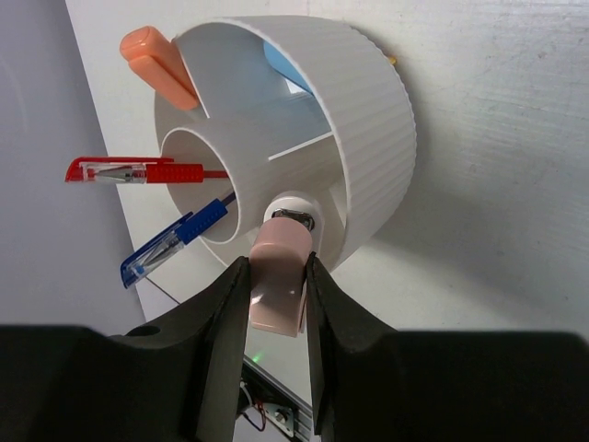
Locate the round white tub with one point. column 368, row 138
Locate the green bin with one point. Not in view.
